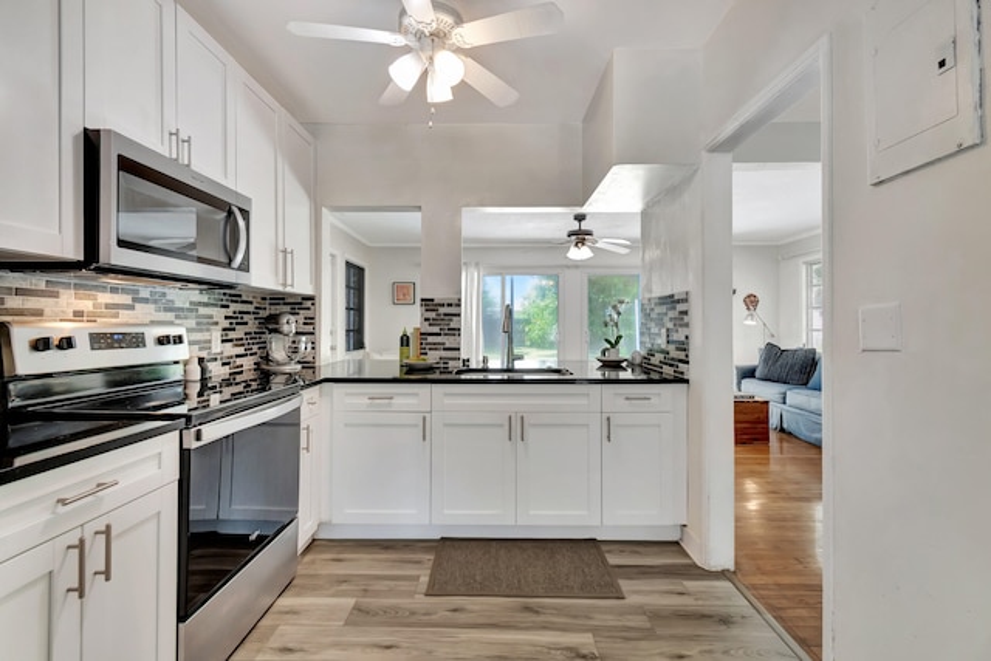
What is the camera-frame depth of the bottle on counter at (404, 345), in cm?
319.9
